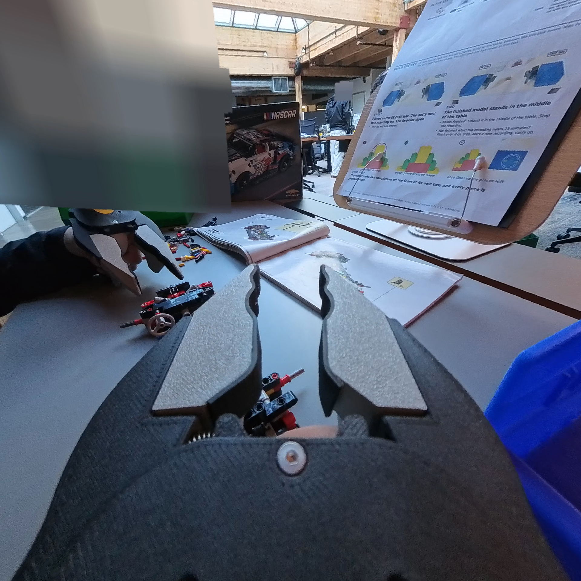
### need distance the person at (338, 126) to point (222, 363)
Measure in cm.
Straight line: 559.3 centimetres.

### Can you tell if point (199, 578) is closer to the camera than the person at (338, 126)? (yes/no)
Yes

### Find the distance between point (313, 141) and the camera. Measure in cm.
The camera is 322.2 centimetres from point (313, 141).

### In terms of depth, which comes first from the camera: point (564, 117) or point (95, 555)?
Point (95, 555) is nearer.

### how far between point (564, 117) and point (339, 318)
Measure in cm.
The distance is about 39.4 centimetres.

